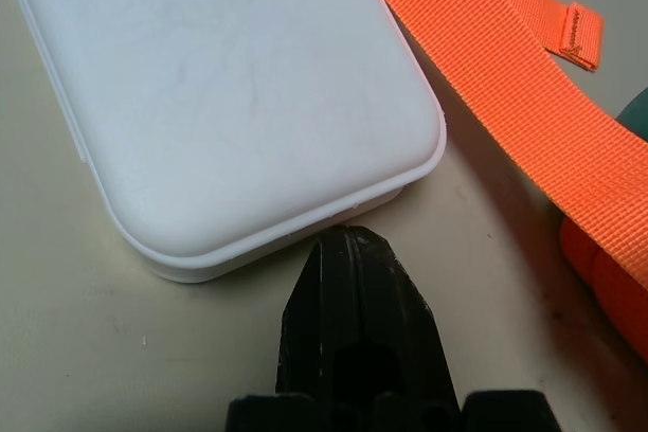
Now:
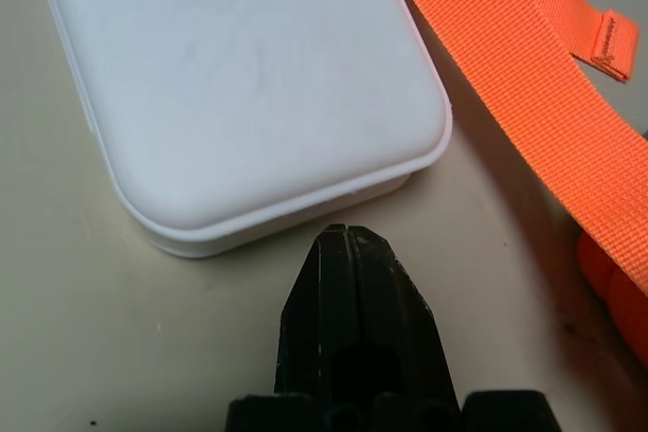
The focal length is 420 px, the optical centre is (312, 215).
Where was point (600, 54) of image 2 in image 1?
[568, 45]
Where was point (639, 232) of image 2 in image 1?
[619, 213]
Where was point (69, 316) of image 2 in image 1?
[58, 333]
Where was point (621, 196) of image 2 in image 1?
[599, 180]
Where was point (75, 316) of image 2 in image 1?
[64, 333]
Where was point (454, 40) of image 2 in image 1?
[429, 38]
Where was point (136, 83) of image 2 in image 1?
[115, 92]
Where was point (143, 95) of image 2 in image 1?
[123, 104]
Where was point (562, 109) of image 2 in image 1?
[538, 99]
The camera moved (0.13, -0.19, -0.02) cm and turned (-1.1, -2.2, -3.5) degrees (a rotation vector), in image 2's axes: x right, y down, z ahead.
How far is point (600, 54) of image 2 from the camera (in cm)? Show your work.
Match in image 1: (568, 45)
Lens distortion: small
With the camera's turn undone = (568, 45) rotated by (1.1, 2.2, 3.5) degrees = (603, 48)
Disparity in y = 48 - 54 = -6 px, too small to triangulate
Depth ≈ 17.0 cm
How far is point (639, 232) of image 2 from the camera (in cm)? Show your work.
Match in image 1: (619, 213)
Lens distortion: small
With the camera's turn undone = (619, 213) rotated by (1.1, 2.2, 3.5) degrees = (644, 225)
Disparity in y = 225 - 232 = -7 px, too small to triangulate
Depth ≈ 10.9 cm
